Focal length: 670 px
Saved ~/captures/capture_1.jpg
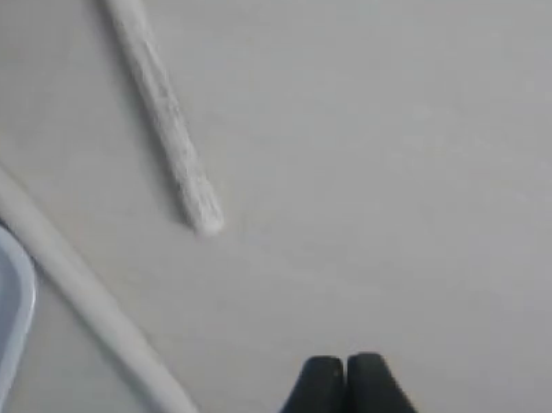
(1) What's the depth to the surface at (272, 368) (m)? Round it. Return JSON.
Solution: {"answer_m": 0.29}
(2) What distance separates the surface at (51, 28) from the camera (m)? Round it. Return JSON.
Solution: {"answer_m": 0.28}
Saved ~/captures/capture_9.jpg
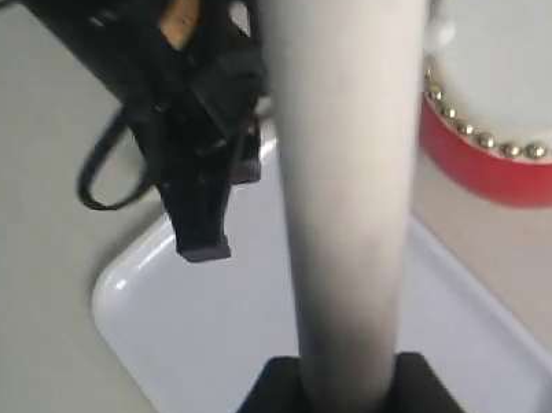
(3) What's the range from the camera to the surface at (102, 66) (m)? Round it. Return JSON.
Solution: {"answer_m": 0.28}
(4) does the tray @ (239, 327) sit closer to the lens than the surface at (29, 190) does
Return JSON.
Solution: {"answer": true}
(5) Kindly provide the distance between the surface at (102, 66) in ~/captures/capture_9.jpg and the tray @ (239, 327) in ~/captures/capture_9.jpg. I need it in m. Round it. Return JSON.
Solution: {"answer_m": 0.20}
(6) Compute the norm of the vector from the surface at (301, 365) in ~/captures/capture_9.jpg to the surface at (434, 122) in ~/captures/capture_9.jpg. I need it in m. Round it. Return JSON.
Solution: {"answer_m": 0.25}
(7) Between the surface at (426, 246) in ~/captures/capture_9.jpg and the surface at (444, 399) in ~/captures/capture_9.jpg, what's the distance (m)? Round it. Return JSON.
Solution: {"answer_m": 0.32}
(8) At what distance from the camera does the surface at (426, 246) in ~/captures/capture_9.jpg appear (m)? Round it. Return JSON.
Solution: {"answer_m": 0.40}
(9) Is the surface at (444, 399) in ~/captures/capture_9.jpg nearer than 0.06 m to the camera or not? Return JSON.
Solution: {"answer": false}
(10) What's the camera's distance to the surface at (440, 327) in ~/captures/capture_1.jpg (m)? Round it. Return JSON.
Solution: {"answer_m": 0.28}
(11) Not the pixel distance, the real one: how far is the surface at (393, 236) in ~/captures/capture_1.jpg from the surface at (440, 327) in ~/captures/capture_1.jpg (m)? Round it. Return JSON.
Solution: {"answer_m": 0.04}
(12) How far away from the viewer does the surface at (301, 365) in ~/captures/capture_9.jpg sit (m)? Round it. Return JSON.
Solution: {"answer_m": 0.11}
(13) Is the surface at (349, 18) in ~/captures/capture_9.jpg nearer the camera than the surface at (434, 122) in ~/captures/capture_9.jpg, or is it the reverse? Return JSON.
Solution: {"answer": "surface at (349, 18) in ~/captures/capture_9.jpg"}
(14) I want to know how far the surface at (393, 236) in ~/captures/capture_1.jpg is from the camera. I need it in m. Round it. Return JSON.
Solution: {"answer_m": 0.28}
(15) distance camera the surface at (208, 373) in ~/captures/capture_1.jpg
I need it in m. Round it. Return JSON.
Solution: {"answer_m": 0.29}
